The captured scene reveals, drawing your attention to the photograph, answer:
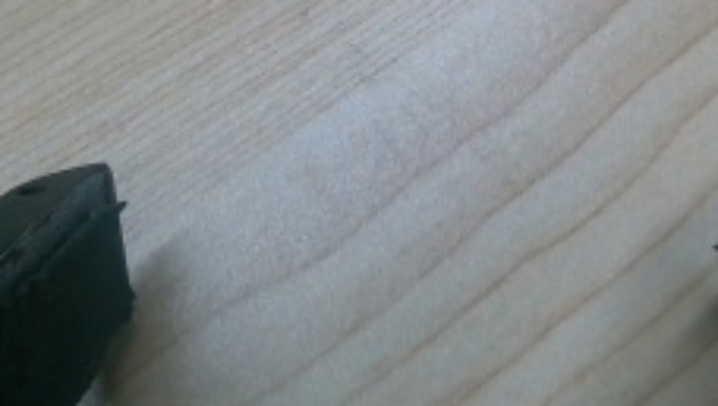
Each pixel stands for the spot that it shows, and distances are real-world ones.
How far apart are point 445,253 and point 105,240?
47mm

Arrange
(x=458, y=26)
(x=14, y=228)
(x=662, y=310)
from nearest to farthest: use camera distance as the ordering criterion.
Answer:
(x=14, y=228) → (x=662, y=310) → (x=458, y=26)

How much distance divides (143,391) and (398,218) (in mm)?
43

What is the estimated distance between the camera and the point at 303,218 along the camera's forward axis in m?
0.10

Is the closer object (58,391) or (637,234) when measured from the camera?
(58,391)

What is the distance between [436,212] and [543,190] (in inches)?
0.67

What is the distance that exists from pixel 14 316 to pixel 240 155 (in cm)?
4.8

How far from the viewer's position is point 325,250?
10.2 cm

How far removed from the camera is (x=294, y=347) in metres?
0.10

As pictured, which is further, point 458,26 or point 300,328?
point 458,26

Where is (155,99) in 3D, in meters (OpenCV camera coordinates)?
(-0.033, -0.017, 0.113)

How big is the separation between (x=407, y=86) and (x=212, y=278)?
44 millimetres

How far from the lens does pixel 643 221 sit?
0.10 metres

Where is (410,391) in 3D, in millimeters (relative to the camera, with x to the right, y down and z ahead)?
(7, 26, 93)

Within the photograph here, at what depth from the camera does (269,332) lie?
0.319ft

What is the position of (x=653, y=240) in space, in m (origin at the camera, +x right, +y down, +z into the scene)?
(0.044, 0.006, 0.101)

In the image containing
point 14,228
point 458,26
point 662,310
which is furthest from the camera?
point 458,26

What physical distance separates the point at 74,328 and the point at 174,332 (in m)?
0.02

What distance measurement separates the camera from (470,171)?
0.348 feet

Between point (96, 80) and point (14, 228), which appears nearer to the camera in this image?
point (14, 228)

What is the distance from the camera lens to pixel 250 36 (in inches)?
4.63

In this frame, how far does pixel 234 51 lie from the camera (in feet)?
0.38

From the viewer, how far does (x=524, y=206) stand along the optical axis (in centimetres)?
10.3
